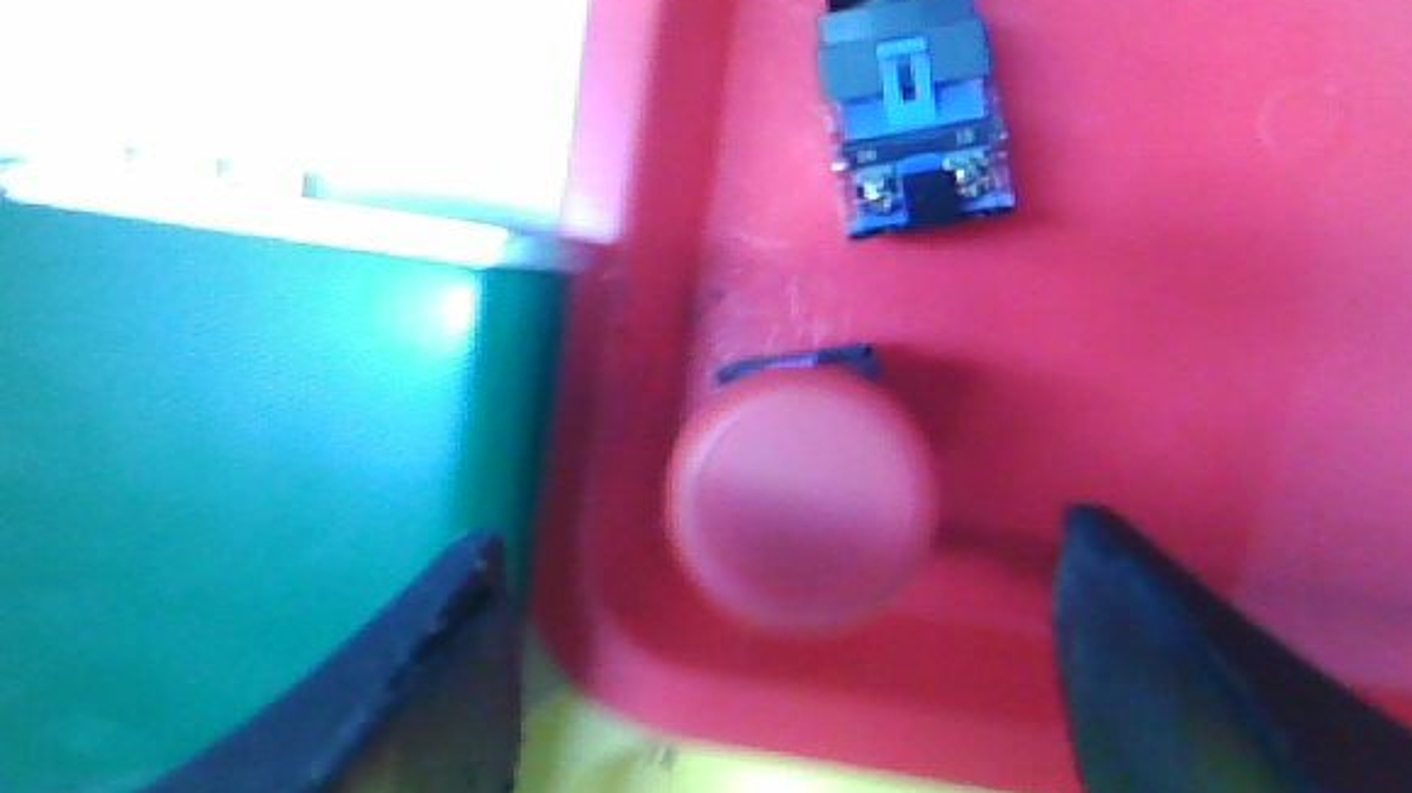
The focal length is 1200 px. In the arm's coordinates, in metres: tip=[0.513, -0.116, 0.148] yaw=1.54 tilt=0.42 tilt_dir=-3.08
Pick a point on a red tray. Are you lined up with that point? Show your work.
Red tray: at (1257, 319)
Where the gripper would land: (814, 540)
Offset right in the picture ≈ 0.085 m
Offset up in the picture ≈ 0.031 m
Picture right, in the arm's axes = (cos(yaw), sin(yaw)) = (cos(1.54), sin(1.54)) = (0.031, 1.000)
Picture up, in the arm's axes = (-sin(yaw), cos(yaw)) = (-1.000, 0.031)
Move = offset right × picture right + offset up × picture up = 0.085 × (0.031, 1.000) + 0.031 × (-1.000, 0.031) = (-0.028, 0.086) m
Target = tip + move = (0.513, -0.116) + (-0.028, 0.086) = (0.485, -0.030) m
Length of the move = √((-0.028)² + 0.086²) = 0.090 m
Lined up (within 0.02 m)? 0.090 ≥ 0.02, so no
